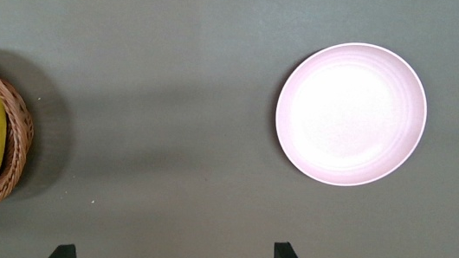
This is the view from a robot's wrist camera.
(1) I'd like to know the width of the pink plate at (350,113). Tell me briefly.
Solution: About 20.0 cm, judging by the image.
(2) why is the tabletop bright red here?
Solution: It isn't red, the surface is grey.
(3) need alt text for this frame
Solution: A pale pink plate on a grey surface, with part of a woven basket at the left edge.
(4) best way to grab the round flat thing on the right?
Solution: Pinch it by the rim
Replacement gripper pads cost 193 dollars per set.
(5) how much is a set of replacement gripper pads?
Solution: A set of replacement gripper pads costs 193 dollars.
